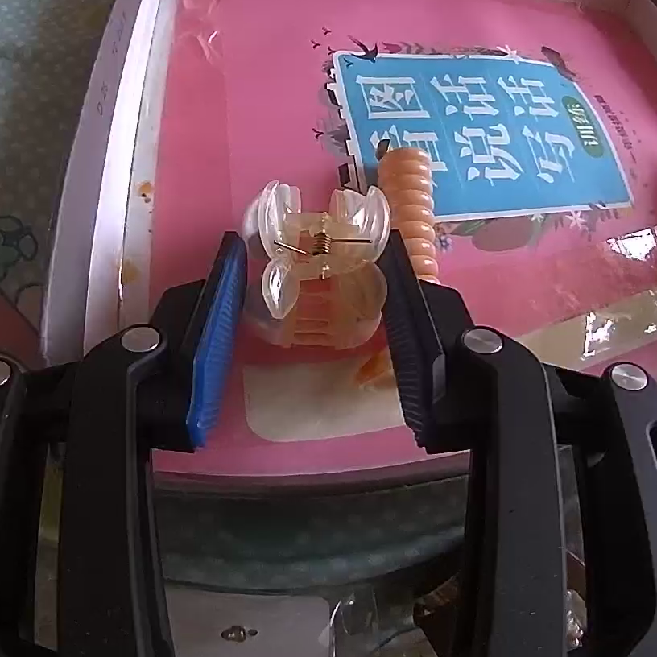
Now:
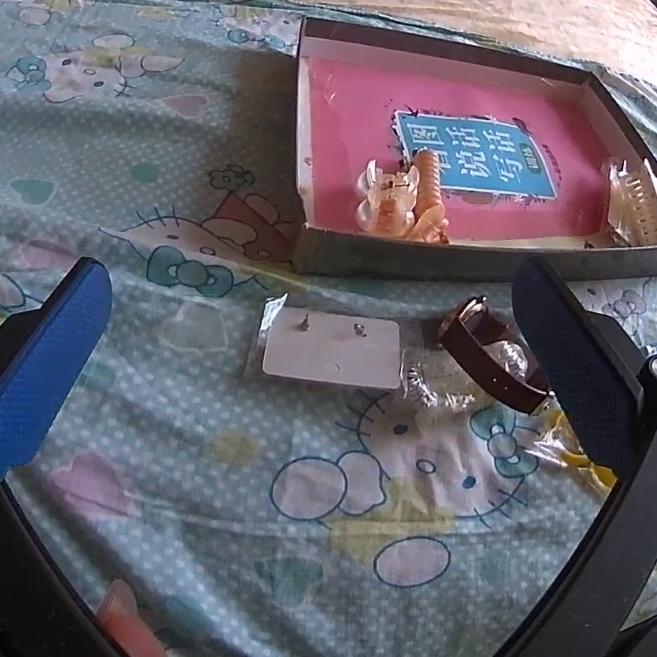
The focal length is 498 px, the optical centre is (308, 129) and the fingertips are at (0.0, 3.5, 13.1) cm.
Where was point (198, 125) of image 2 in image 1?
out of view
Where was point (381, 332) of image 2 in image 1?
[288, 622]
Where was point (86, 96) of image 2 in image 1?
out of view
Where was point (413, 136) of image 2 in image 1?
[369, 104]
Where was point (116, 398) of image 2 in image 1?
out of view
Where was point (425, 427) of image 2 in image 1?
out of view
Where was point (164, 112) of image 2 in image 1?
out of view
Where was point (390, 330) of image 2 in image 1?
[309, 617]
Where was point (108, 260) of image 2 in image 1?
out of view
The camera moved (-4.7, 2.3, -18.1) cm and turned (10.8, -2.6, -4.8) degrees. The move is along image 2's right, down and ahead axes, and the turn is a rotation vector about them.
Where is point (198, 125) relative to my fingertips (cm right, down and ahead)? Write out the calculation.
Same point in image 1: out of view, so can't triangulate
Depth: about 32.1 cm
Right of the camera = (x - centre x) * depth / focal length = (198 - 308) * 32.1 / 498 = -7.1 cm
Down from the camera = (y - centre y) * depth / focal length = (125 - 129) * 32.1 / 498 = -0.3 cm
Offset = (right, down, depth) - fingertips = (-7.1, -0.3, 32.1) - (0.0, 3.5, 13.1) = (-7.1, -3.8, 19.0) cm
If I closed now, would that point be between the fingertips? no
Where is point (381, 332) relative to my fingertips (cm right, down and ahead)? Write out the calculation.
Same point in image 1: (288, 622)
Lens distortion: too large to triangulate
Depth: about 22.6 cm
Right of the camera: about 3.5 cm
Down from the camera: about 9.9 cm
Offset = (right, down, depth) - fingertips = (3.5, 9.9, 22.6) - (0.0, 3.5, 13.1) = (3.5, 6.4, 9.5) cm
If I closed now, would that point be between the fingertips? no
